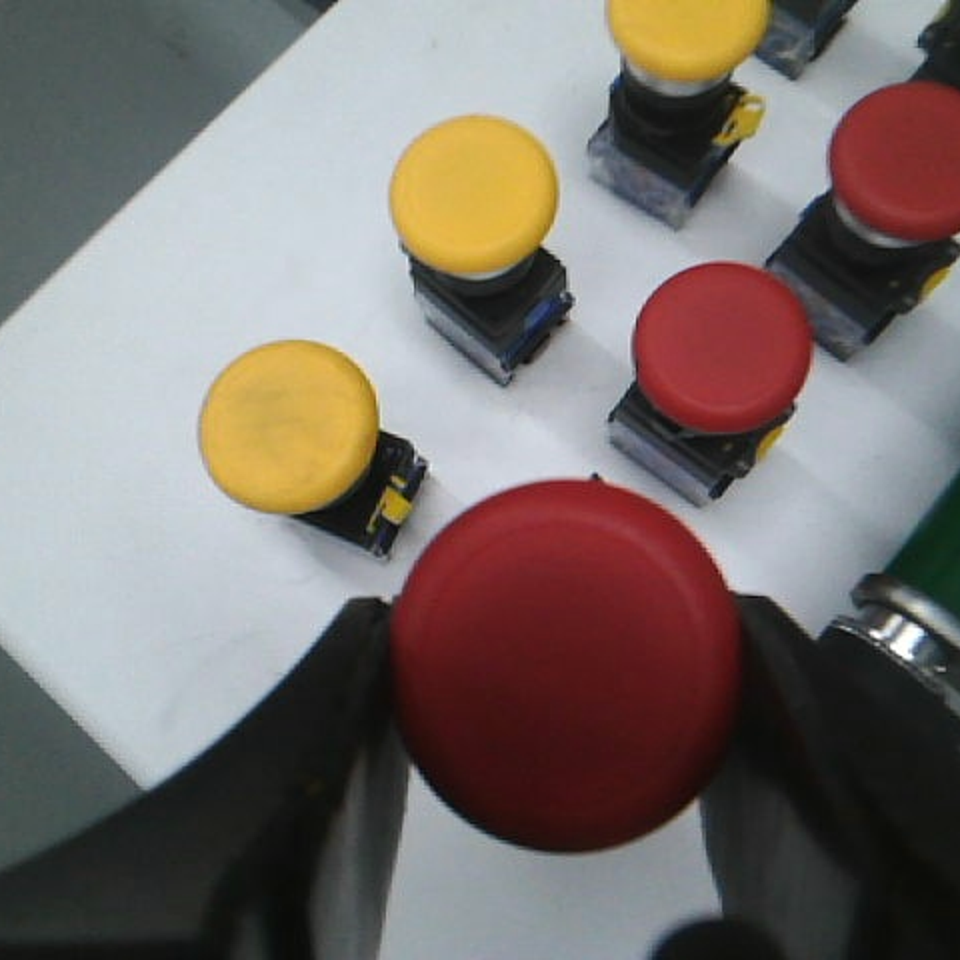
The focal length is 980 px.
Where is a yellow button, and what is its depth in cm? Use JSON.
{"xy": [291, 429], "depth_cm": 20.7}
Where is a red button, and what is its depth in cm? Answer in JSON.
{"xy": [565, 629], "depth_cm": 10.6}
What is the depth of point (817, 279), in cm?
26.0
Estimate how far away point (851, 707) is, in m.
0.092
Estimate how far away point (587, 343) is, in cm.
29.1
